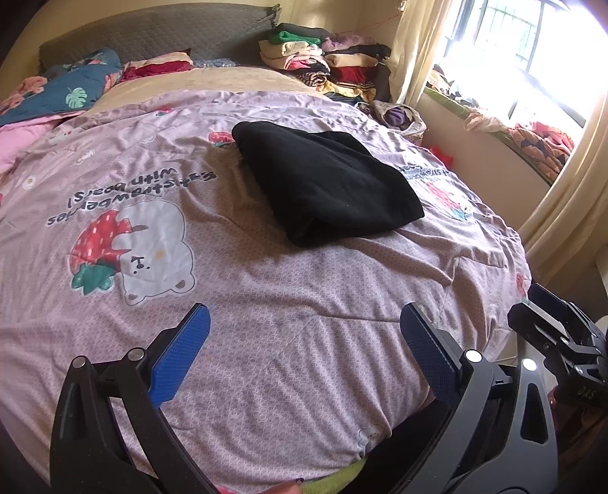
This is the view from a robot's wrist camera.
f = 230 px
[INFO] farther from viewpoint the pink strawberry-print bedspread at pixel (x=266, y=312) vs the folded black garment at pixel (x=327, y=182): folded black garment
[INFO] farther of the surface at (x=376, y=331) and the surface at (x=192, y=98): surface at (x=192, y=98)
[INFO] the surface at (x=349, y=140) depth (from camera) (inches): 14.6
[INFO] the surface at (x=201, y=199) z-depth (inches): 10.1
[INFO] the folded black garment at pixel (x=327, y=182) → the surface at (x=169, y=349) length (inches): 8.4
